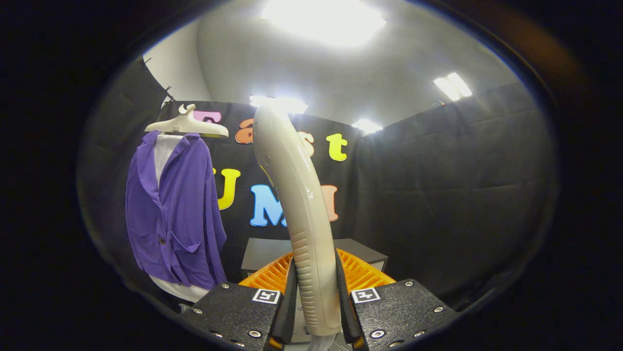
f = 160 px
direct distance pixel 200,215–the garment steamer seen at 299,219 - 16 in
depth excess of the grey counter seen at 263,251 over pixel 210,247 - 6 in
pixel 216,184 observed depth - 34 in
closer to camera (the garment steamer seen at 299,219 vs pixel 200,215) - the garment steamer seen at 299,219
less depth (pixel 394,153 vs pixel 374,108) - pixel 394,153
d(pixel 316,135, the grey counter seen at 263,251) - 41 in
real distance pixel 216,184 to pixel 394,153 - 47 in
